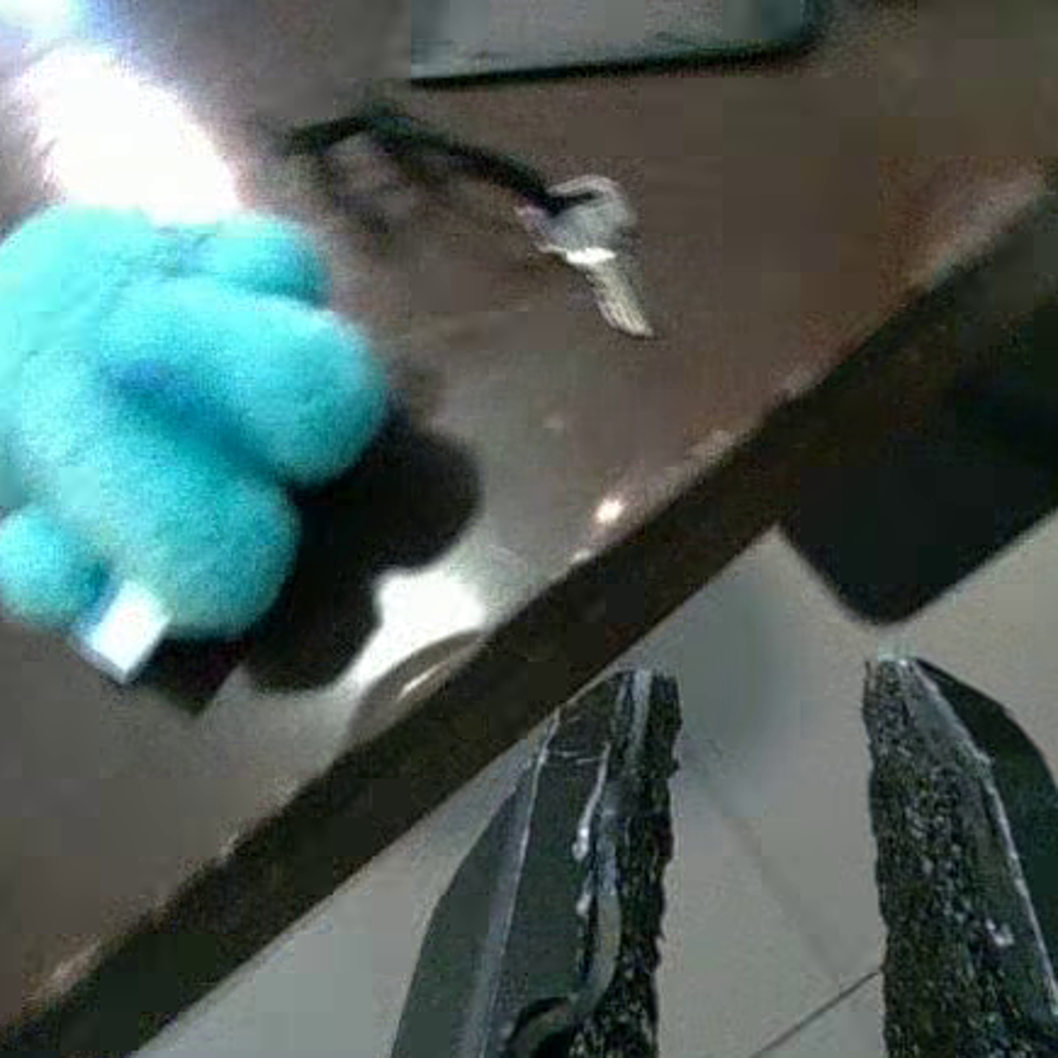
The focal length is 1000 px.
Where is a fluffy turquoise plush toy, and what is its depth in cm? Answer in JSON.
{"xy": [127, 383], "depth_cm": 16.8}
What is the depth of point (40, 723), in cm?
19.4
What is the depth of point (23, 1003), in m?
0.169
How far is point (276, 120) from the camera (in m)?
0.264
